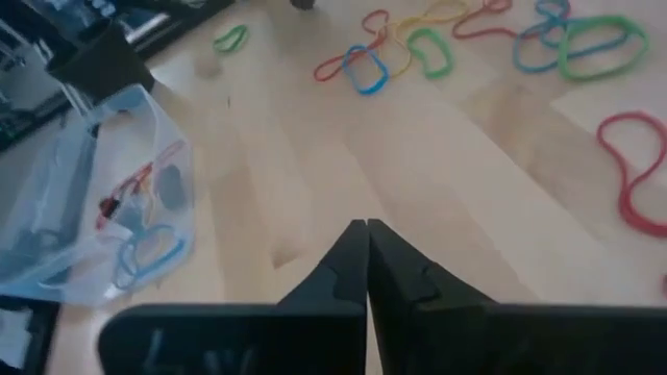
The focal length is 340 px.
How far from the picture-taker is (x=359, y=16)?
430 millimetres

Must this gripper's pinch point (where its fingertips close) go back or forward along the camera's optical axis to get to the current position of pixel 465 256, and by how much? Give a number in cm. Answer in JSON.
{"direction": "forward", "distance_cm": 10.1}

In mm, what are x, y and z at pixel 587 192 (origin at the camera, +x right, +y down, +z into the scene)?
(154, 3, 204)

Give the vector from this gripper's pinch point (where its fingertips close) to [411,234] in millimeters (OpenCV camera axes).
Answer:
(43, 15, 124)

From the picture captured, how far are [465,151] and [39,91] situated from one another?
0.87 meters

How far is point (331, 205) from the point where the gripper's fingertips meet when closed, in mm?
165

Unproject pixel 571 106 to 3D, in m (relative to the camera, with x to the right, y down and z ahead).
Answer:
(0.171, -0.058, 0.241)

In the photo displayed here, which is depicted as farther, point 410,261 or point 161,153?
point 161,153

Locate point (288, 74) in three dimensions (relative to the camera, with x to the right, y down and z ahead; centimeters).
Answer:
(-5.6, -13.8, 41.4)

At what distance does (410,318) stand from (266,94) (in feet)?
1.26

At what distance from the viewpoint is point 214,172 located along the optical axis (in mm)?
361

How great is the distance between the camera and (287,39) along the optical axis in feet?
1.54

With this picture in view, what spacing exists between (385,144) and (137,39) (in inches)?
23.86

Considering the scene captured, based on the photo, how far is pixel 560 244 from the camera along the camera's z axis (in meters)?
0.19

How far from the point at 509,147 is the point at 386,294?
0.667 feet

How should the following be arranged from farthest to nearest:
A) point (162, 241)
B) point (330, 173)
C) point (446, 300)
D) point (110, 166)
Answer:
point (110, 166)
point (162, 241)
point (330, 173)
point (446, 300)

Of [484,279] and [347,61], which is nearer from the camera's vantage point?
[484,279]

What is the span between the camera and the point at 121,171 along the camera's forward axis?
44.0cm

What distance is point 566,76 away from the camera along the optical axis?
0.26 m

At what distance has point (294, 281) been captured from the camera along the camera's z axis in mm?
248

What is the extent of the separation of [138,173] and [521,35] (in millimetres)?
445

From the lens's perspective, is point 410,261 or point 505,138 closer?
point 410,261

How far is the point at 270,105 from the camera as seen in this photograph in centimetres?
39.1

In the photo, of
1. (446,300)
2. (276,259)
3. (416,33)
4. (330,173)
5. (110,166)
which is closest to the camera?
(446,300)

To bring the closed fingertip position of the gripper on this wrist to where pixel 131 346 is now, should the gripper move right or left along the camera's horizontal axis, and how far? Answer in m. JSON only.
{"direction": "left", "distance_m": 0.031}

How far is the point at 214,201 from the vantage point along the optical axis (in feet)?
1.09

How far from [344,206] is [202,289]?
0.443 ft
